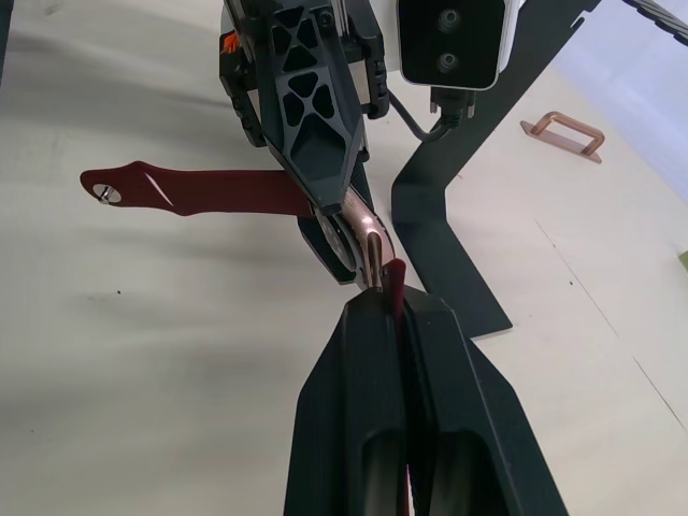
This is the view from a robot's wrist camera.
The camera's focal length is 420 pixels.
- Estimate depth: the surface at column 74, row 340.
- 170mm
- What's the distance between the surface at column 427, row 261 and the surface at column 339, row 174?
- 197mm
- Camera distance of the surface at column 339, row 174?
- 106mm
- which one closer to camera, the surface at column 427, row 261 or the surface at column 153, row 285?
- the surface at column 153, row 285
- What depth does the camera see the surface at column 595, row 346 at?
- 314mm
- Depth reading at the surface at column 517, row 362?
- 269mm
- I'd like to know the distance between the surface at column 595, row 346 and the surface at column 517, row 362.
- 89mm
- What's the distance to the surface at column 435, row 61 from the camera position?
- 176mm
